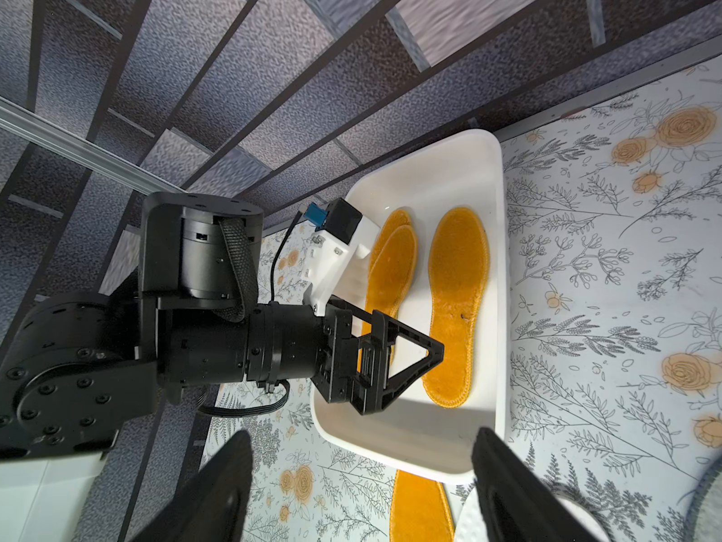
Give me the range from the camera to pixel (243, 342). approximately 22.0 centimeters
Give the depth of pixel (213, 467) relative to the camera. approximately 7.8 centimeters
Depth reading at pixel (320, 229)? approximately 25.4 centimeters
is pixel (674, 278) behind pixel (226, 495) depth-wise yes
